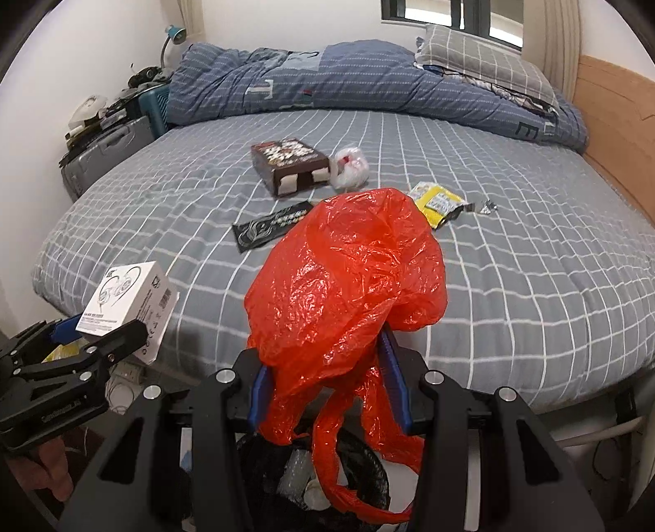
How far away does the spot at (278, 137) sit from the point where this was shot, in metres?
Answer: 0.618
Could you estimate how far the spot at (383, 410) is from the camera, in metres?
Answer: 0.094
Depth to the spot at (379, 140), please. I need it in metres.
Answer: 0.574
Judging from the image, how far is the spot at (328, 78) from the spot at (278, 137), in metres?
Answer: 0.387
Camera distance of the spot at (501, 357), in metres?
Answer: 0.186
Could you estimate how far the spot at (469, 340) is from the camera, in metres?
Answer: 0.200
